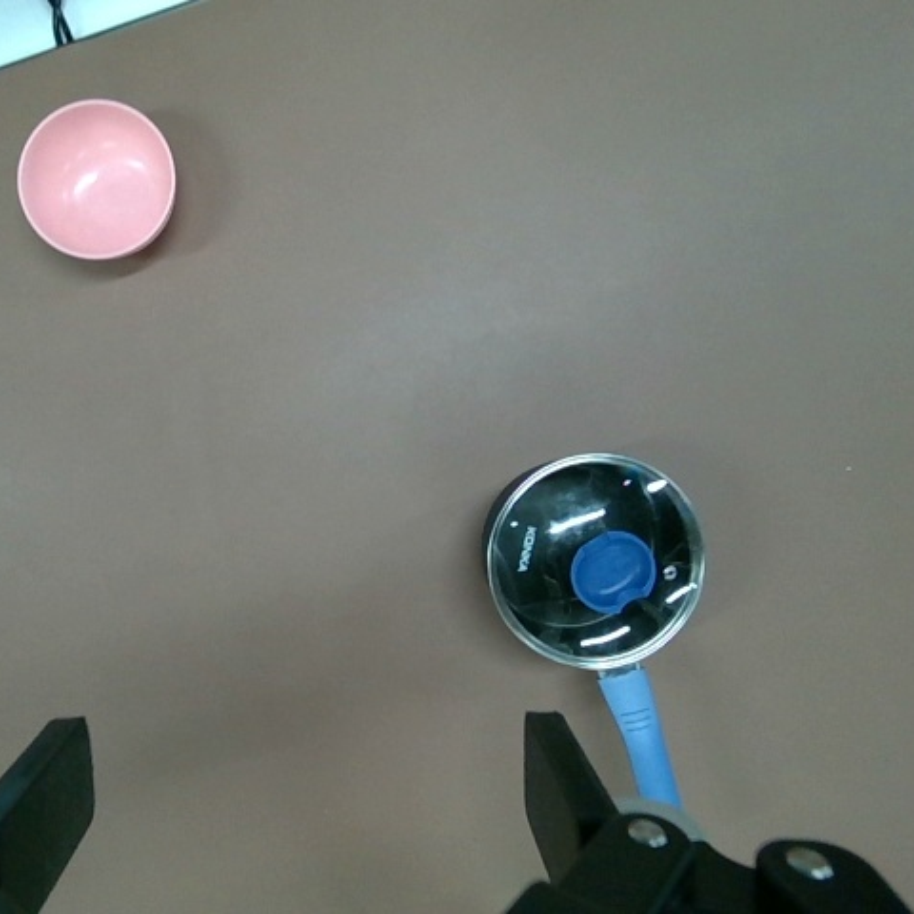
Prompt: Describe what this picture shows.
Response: A pink bowl and a lidded pan with a blue handle sit on a plain greyish-brown surface, with black gripper parts at the bottom edge.

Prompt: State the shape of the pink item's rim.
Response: Round, like a circle.

Prompt: How big is the sideways gap from the hand to the pot at (596,562), and which way?
Response: Best guess: 19.1 cm to the right.

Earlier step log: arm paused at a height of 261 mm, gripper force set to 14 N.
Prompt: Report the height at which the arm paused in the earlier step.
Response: The arm paused at a height of 261 mm.

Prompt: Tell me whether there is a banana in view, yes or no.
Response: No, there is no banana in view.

